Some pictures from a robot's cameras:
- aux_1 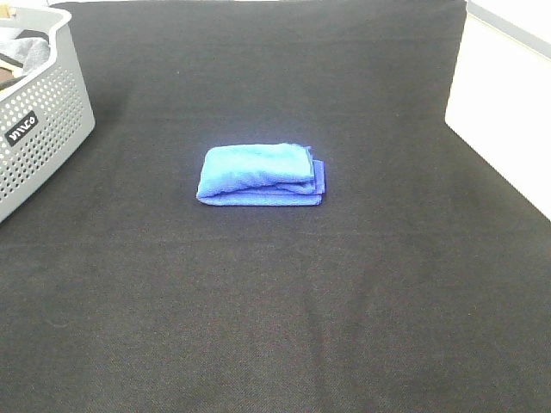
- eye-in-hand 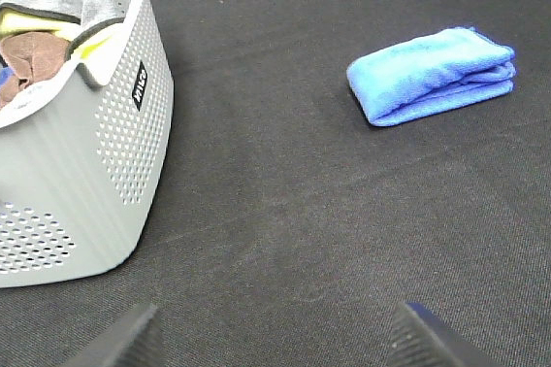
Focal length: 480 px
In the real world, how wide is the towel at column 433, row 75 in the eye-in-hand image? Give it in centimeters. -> ~8.6 centimeters
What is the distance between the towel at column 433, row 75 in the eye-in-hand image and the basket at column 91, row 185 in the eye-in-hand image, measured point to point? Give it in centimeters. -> ~36.1 centimeters
